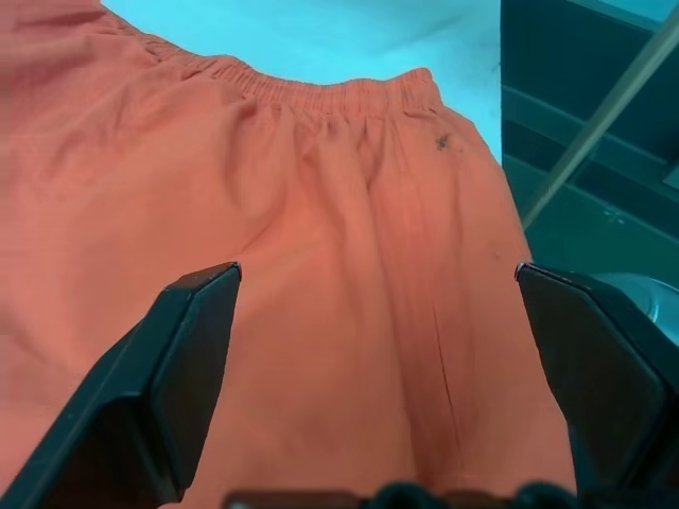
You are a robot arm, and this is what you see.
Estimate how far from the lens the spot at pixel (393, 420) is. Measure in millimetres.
About 152 mm.
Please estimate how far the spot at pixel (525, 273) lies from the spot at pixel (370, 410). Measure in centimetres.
Estimated: 7.9 cm.
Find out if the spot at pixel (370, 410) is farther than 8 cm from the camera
yes
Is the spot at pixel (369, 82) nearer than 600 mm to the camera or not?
yes
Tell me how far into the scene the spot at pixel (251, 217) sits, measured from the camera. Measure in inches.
It's roughly 7.4 in from the lens.
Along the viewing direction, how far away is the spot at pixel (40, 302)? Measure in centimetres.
The spot at pixel (40, 302) sits about 15.4 cm away.
